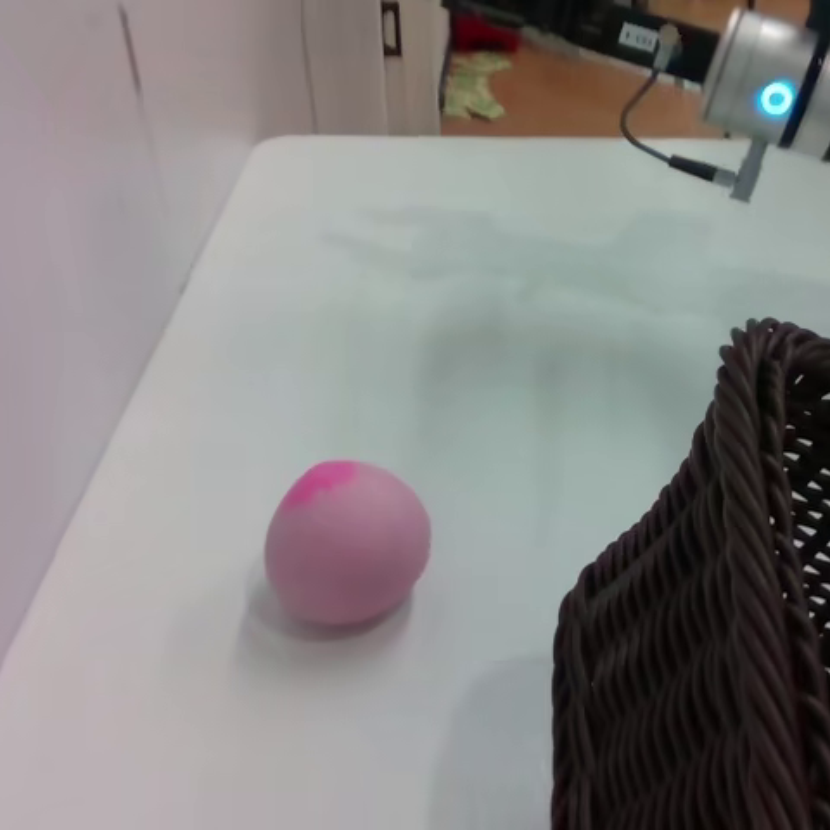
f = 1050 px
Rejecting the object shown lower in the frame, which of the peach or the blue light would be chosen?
The blue light
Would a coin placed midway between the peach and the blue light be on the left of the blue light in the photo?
Yes
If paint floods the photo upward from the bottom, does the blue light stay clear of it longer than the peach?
Yes
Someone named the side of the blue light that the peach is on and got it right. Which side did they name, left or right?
Left
